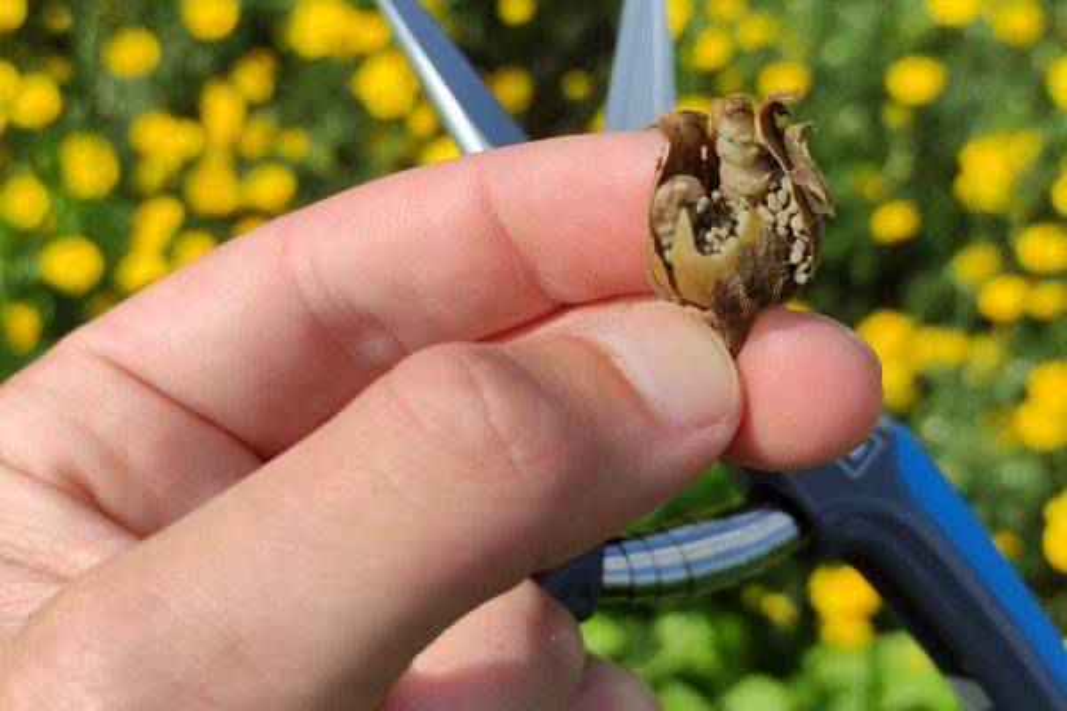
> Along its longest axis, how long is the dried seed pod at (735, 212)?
Best guess, 1.0 inches.
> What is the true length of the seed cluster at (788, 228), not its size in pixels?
Roughly 0.4 inches.
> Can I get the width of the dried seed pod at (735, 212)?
Roughly 0.7 inches.
